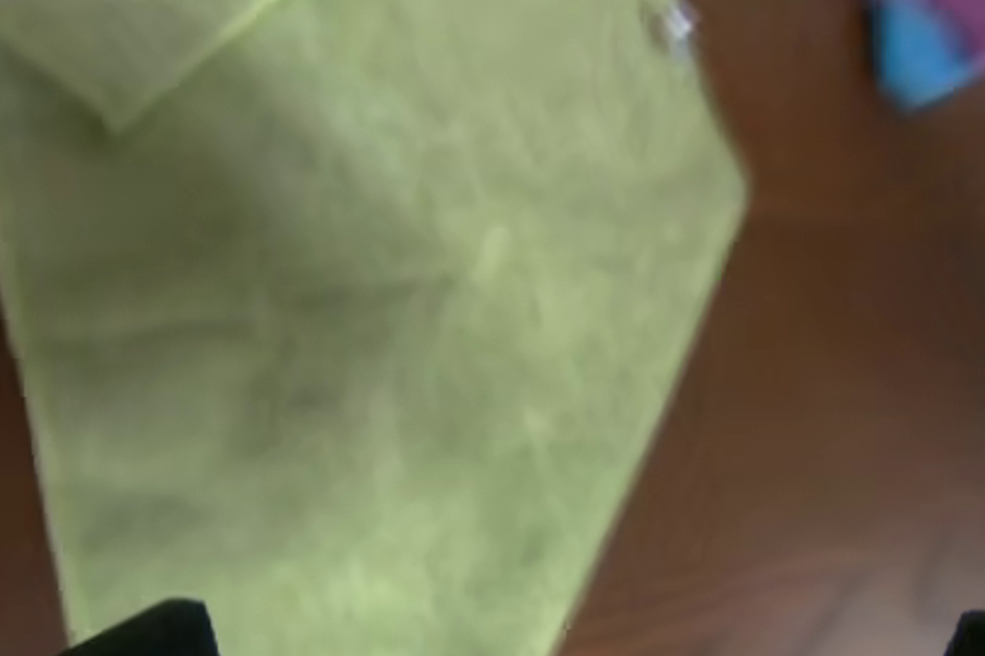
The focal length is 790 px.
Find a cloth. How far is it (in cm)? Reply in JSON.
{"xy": [359, 182], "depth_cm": 26.0}
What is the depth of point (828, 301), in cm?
39.7
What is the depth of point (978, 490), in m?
0.439
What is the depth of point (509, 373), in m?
0.278
